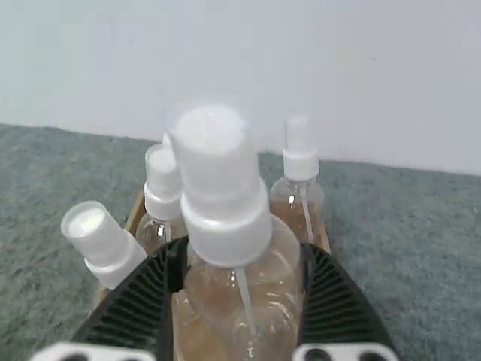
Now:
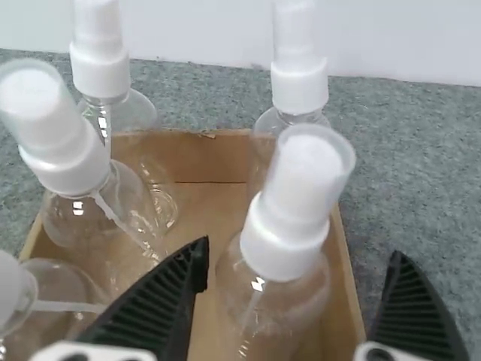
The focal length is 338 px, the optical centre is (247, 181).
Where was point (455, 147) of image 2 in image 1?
[426, 216]
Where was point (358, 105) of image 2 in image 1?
[348, 182]
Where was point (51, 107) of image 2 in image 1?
[173, 168]
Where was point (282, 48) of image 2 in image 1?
[289, 141]
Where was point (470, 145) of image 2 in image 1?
[437, 215]
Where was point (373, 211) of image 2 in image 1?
[360, 261]
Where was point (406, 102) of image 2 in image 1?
[386, 182]
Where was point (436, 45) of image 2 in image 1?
[406, 140]
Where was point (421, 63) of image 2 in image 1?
[396, 153]
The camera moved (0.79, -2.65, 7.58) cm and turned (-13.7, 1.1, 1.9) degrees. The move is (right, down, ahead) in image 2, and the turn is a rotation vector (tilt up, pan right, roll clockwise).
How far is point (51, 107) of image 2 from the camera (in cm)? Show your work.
In image 1: (173, 168)
Lens distortion: small
Without the rotation = (173, 168) rotated by (13.7, -1.1, -1.9) degrees = (161, 87)
Shift in x = 161 − 51 = 110 px
Pixels from centre = 161 − 247 = -86 px
Depth = (focal length × move right − pixels from centre × move ahead) ÷ shift = (338 × 0.79 − (-86) × 7.58) ÷ 110 = (267.02 − (-651.88)) ÷ 110 = 918.9 ÷ 110 = 8.4 cm
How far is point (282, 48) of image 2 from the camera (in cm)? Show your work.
In image 1: (289, 141)
Lens distortion: small
Without the rotation = (289, 141) rotated by (13.7, -1.1, -1.9) degrees = (282, 54)
Shift in y = 54 − 48 = 6 px, too small to triangulate
Depth ≈ 12.3 cm
